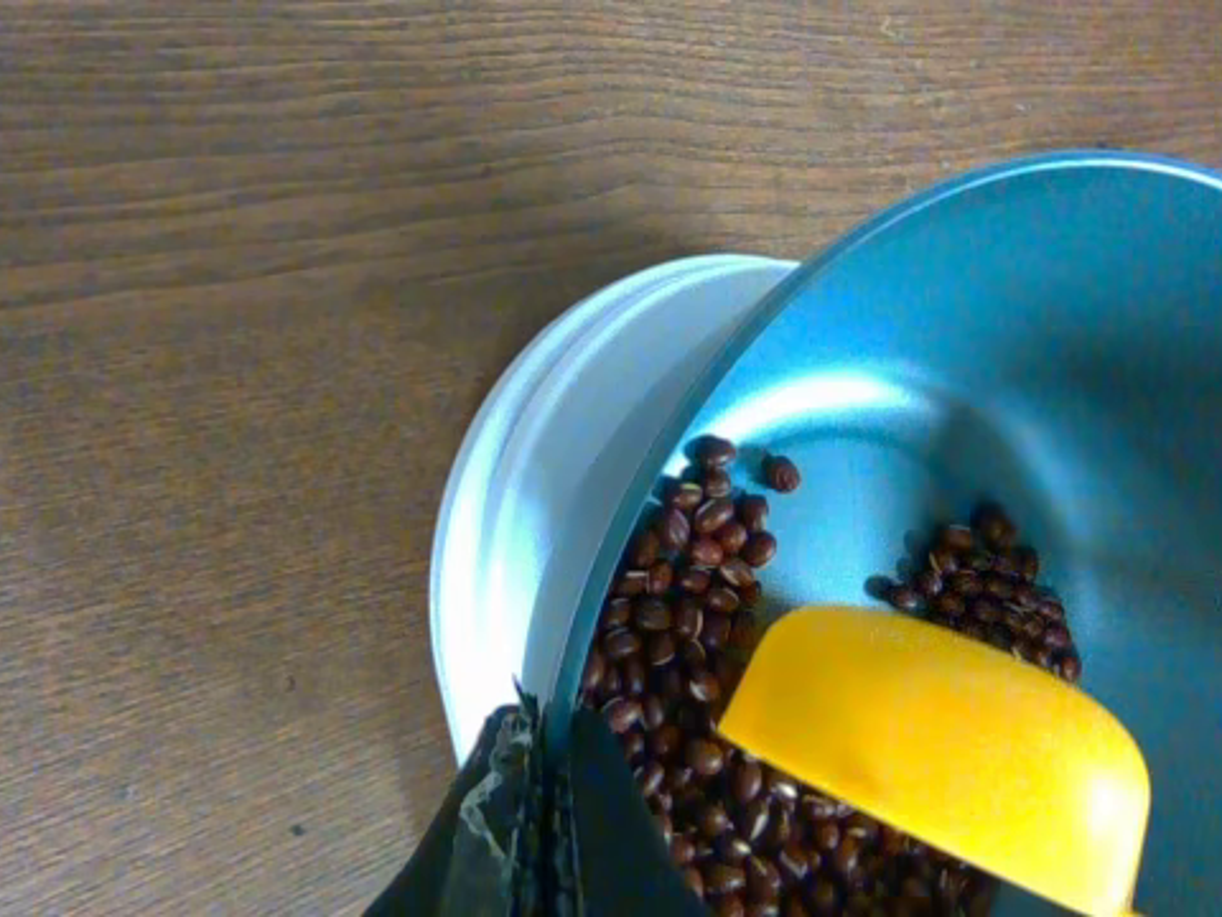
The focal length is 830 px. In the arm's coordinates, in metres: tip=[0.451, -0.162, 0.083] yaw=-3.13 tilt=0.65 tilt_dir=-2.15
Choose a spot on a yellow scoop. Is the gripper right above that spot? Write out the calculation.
Yellow scoop: at (933, 729)
Going straight down, the gripper lands at: (393, 643)
Offset right in the picture ~ 0.061 m
Offset up in the picture ~ -0.004 m
Picture right, in the arm's axes = (cos(yaw), sin(yaw)) = (cos(-3.13), sin(-3.13)) = (-1.000, -0.012)
Picture up, in the arm's axes = (-sin(yaw), cos(yaw)) = (0.012, -1.000)
Move = offset right * picture right + offset up * picture up = 0.061 * (-1.000, -0.012) + (-0.004) * (0.012, -1.000) = (-0.061, 0.003) m
Target = tip + move = (0.451, -0.162) + (-0.061, 0.003) = (0.390, -0.159) m
Length of the move = sqrt((-0.061)**2 + 0.003**2) = 0.061 m
Lined up (within 0.02 m)? 0.061 >= 0.02, so no
